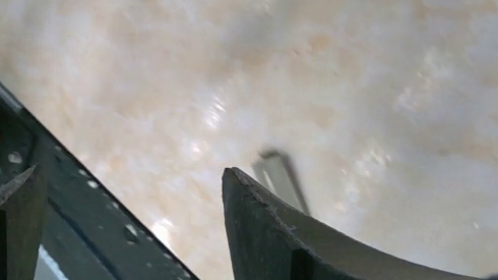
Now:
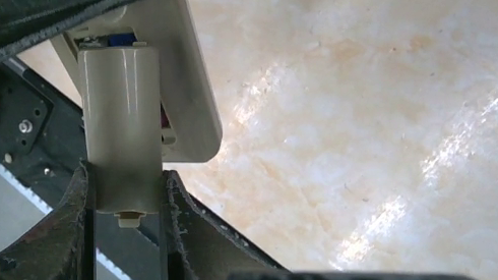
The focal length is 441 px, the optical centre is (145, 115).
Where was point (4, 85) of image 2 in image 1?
[4, 122]
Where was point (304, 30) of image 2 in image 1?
[217, 44]
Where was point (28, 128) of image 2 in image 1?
[18, 159]
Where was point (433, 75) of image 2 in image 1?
[336, 75]
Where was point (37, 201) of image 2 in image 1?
hidden
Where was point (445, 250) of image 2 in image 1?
out of view
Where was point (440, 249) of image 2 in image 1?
out of view
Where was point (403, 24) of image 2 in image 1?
[301, 26]
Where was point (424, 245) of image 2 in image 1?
hidden
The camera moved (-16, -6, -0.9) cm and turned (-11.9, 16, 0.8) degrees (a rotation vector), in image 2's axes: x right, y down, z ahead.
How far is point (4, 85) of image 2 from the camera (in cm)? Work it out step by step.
In image 1: (4, 122)
Lens distortion: small
Corrected for the turn = (4, 122) rotated by (11.9, -16, -0.8) degrees = (-155, 26)
Shift in x = -155 - 4 = -159 px
Pixels from centre = -155 - 145 = -300 px
Depth = (focal length * move right - pixels from centre * move ahead) / shift = (441 * (-16) - (-300) * (-0.9)) / (-159) = (-7056 - 270) / (-159) = -7326 / (-159) = 46.1 cm
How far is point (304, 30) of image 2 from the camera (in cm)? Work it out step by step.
In image 1: (217, 44)
Lens distortion: small
Corrected for the turn = (217, 44) rotated by (11.9, -16, -0.8) degrees = (91, -55)
Shift in x = 91 - 304 = -213 px
Pixels from centre = 91 - 145 = -54 px
Depth = (focal length * move right - pixels from centre * move ahead) / shift = (441 * (-16) - (-54) * (-0.9)) / (-213) = (-7056 - 48.6) / (-213) = -7104.6 / (-213) = 33.4 cm
